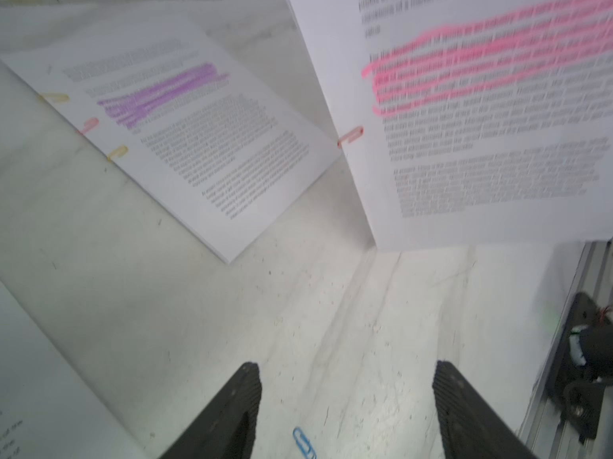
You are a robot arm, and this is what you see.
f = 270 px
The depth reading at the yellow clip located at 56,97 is 26.9 cm.
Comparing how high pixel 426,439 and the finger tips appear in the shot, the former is lower.
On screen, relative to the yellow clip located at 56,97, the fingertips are lower.
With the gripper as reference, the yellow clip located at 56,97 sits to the left.
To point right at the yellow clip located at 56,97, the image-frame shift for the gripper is up.
